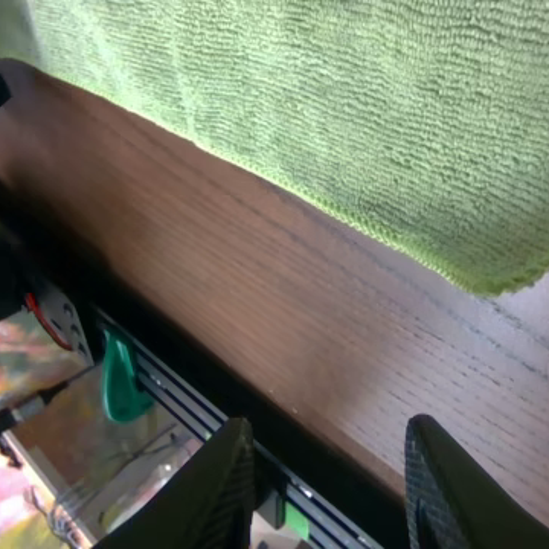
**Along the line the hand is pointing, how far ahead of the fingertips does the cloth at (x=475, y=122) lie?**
Around 50 millimetres forward.

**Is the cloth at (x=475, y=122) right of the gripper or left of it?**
Looks like right.

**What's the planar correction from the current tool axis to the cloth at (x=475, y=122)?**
The gripper should go 36 millimetres right and 55 millimetres up.

